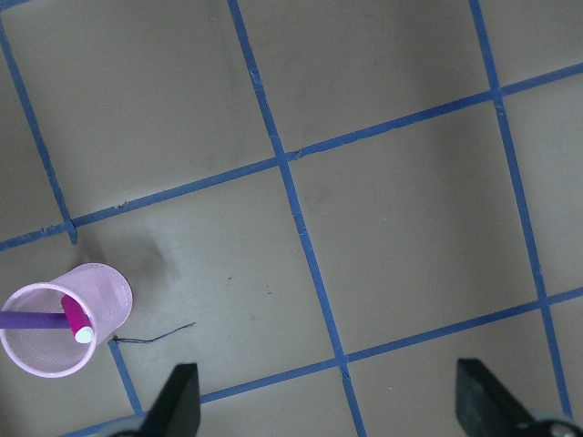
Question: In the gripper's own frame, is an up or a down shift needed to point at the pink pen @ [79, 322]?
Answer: Down.

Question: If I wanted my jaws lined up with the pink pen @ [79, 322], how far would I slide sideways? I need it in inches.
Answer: 8.4 inches to the left.

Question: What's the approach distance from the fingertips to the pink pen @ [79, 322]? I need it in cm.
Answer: 23.1 centimetres.

